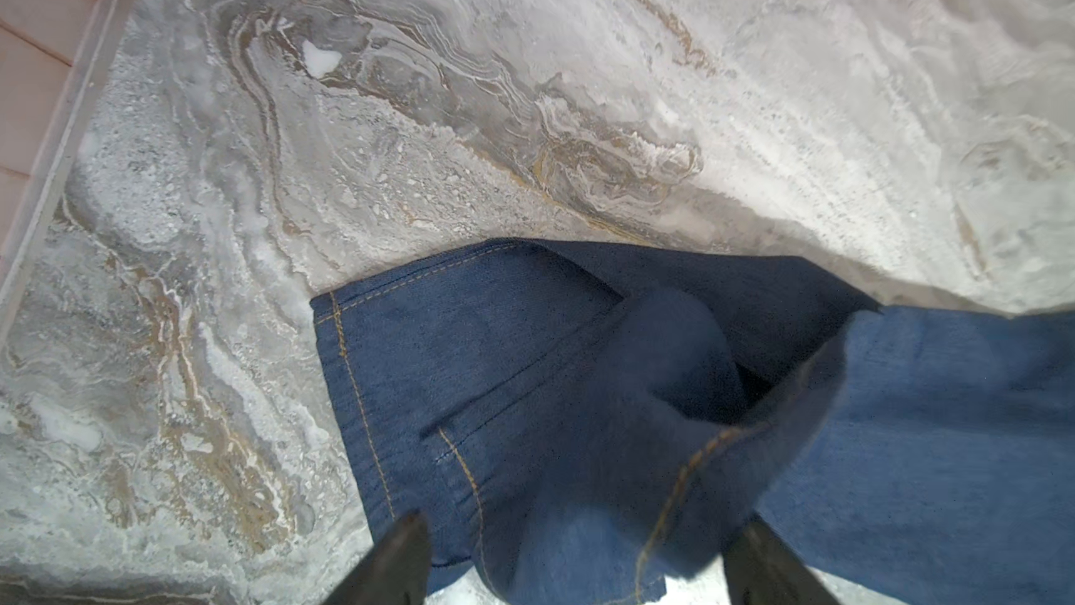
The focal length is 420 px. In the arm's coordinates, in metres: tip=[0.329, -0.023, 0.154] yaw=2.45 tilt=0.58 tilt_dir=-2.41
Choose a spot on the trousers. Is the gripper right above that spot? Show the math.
Trousers: pixel (998, 493)
Going straight down, the gripper lands at: (545, 414)
Offset right in the picture: about 0.259 m
Offset up in the picture: about -0.043 m
Picture right, in the arm's axes = (cos(yaw), sin(yaw)) = (cos(2.45), sin(2.45)) = (-0.770, 0.638)
Picture up, in the arm's axes = (-sin(yaw), cos(yaw)) = (-0.638, -0.770)
Move = offset right * picture right + offset up * picture up = 0.259 * (-0.770, 0.638) + (-0.043) * (-0.638, -0.770) = (-0.172, 0.198) m
Target = tip + move = (0.329, -0.023) + (-0.172, 0.198) = (0.157, 0.175) m
Distance to move = sqrt((-0.172)^2 + 0.198^2) = 0.262 m
Lined up (within 0.02 m)? 0.262 >= 0.02, so no
